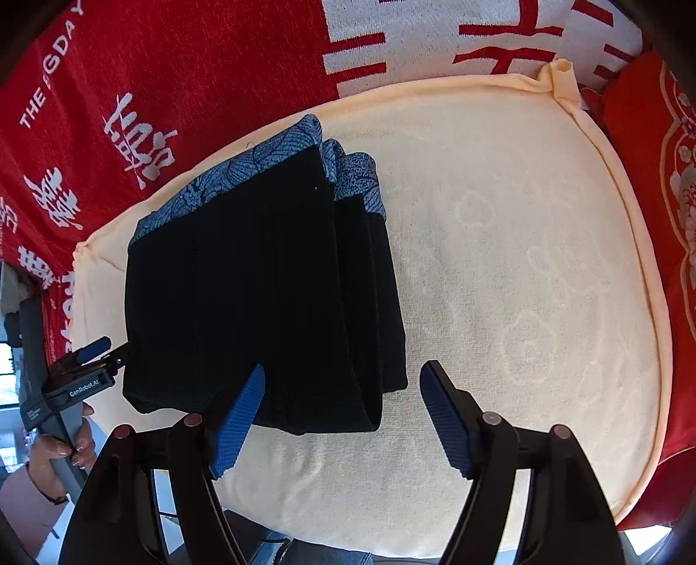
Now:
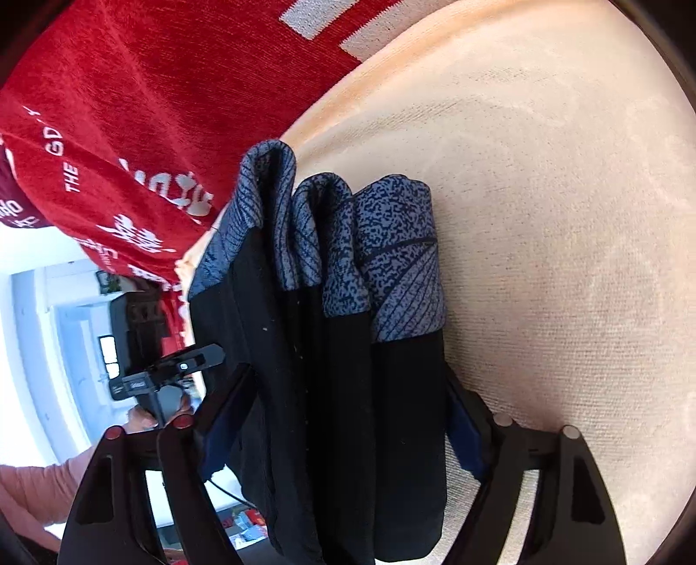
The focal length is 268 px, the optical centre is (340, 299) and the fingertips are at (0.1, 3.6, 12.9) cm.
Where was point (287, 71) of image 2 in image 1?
[298, 85]
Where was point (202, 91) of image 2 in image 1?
[244, 71]
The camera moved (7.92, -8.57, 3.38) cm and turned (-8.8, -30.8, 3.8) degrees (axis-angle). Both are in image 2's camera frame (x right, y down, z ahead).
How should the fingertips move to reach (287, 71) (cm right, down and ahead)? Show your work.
Same point in image 1: (298, 85)
Lens distortion: noticeable, but triangulation still works here
Corrected for the turn = (298, 85) rotated by (8.8, 30.8, -3.8) degrees = (433, -8)
Shift in x = 433 - 287 = 146 px
Pixels from centre = 433 - 340 = 93 px
Depth = (focal length · move right - pixels from centre · move ahead) / shift = (268 · 7.92 - 93 · 3.38) / 146 = (2122.56 - 314.34) / 146 = 1808.22 / 146 = 12.4 cm
Right of the camera ≈ -3.4 cm
Down from the camera ≈ -14.8 cm
From the fingertips = (right, down, depth) - fingertips = (-3.4, -14.8, 12.4) - (0.1, 3.6, 12.9) = (-3.5, -18.4, -0.5) cm
Between the fingers? no
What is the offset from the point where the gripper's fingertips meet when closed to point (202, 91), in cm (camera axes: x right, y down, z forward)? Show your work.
Same point in image 1: (244, 71)
Lens distortion: noticeable, but triangulation still works here
Corrected for the turn = (244, 71) rotated by (8.8, 30.8, -3.8) degrees = (372, 10)
Shift in x = 372 - 202 = 170 px
Pixels from centre = 372 - 340 = 32 px
Depth = (focal length · move right - pixels from centre · move ahead) / shift = (268 · 7.92 - 32 · 3.38) / 170 = (2122.56 - 108.16) / 170 = 2014.4 / 170 = 11.8 cm
Right of the camera ≈ -9.1 cm
Down from the camera ≈ -13.7 cm
From the fingertips = (right, down, depth) - fingertips = (-9.1, -13.7, 11.8) - (0.1, 3.6, 12.9) = (-9.2, -17.3, -1.1) cm
Between the fingers? no
